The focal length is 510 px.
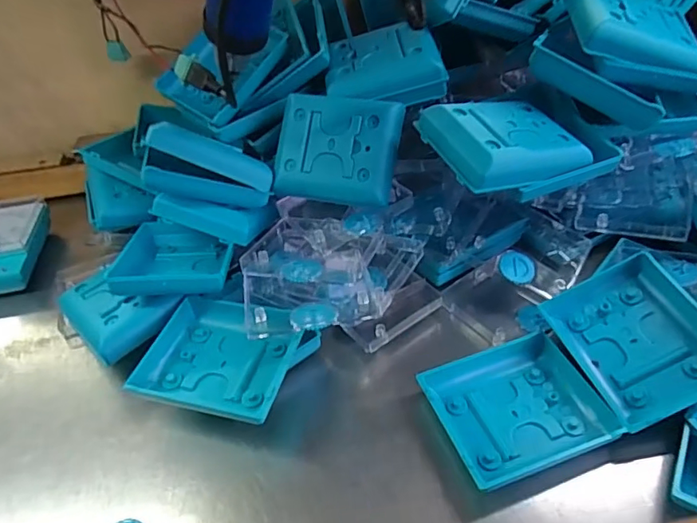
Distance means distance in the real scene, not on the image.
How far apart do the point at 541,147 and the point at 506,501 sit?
0.825 ft

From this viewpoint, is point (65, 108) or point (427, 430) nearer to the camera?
point (427, 430)

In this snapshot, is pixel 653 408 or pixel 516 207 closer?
pixel 653 408

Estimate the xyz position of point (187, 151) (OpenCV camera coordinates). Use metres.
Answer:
(-0.138, -0.095, 0.434)

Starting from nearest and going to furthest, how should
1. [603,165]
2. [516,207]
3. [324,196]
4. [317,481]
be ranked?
[317,481] → [603,165] → [324,196] → [516,207]

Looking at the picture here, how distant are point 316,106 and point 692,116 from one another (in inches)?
12.94

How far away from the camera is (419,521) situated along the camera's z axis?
0.323 m

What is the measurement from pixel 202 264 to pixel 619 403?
360mm

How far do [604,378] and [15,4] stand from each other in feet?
2.298

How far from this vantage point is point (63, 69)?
60.1 cm

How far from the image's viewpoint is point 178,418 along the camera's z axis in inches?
15.99

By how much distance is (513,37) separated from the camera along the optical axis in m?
0.497

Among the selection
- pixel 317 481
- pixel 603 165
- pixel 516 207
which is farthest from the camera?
pixel 516 207

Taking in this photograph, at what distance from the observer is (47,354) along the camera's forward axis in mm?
455

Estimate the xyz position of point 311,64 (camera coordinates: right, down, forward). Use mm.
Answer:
(-35, -183, 472)

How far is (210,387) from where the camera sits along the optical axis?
38.4cm

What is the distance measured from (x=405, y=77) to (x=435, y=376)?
0.266 meters

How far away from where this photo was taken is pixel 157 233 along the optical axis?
504 mm

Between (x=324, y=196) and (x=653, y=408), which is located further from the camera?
(x=324, y=196)

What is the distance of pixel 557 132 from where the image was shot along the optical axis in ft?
1.304

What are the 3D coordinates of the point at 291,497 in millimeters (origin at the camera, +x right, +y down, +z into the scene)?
(-39, 162, 348)

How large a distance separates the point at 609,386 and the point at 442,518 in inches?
6.34

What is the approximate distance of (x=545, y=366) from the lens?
402 mm
